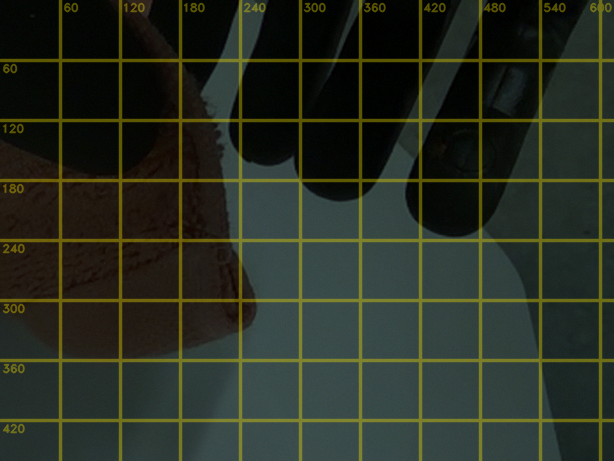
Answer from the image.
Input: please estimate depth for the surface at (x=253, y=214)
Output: 12.9 inches
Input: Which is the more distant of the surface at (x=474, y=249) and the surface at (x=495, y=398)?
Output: the surface at (x=474, y=249)
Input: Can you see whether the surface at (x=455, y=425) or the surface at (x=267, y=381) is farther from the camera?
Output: the surface at (x=455, y=425)
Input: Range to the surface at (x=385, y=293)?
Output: 15.2 inches
